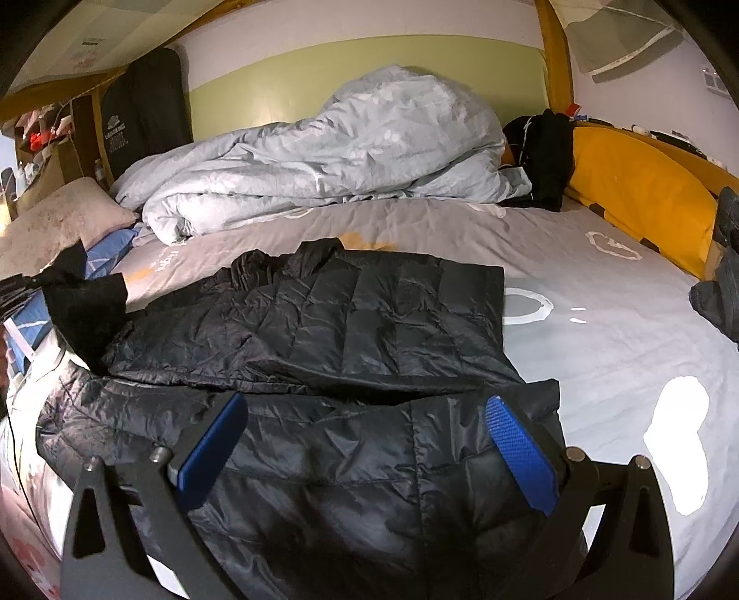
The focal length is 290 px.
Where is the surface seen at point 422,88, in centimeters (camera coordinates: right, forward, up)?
(13.0, 49.4, 51.4)

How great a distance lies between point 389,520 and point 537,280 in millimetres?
327

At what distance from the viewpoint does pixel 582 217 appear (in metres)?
0.49

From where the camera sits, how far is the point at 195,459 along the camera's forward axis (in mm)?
63

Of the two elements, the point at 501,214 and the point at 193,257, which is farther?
the point at 193,257

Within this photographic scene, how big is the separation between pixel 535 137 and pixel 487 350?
2.680 feet

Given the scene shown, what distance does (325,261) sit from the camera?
0.37m

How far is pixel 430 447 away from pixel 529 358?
15.0 centimetres

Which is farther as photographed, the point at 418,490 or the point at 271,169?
the point at 271,169

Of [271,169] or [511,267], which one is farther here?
[271,169]

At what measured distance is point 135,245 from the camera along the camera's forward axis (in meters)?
0.77

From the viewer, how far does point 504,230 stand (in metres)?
0.45

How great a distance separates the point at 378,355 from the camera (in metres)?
0.23

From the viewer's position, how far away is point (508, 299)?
29.4 centimetres

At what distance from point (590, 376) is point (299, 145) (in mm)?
775

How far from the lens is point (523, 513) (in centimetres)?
9.7

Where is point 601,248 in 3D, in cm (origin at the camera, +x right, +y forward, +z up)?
(42.9, 37.3, 11.5)

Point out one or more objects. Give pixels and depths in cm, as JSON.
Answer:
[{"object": "grey printed sheet", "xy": [601, 333], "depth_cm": 22.3}]
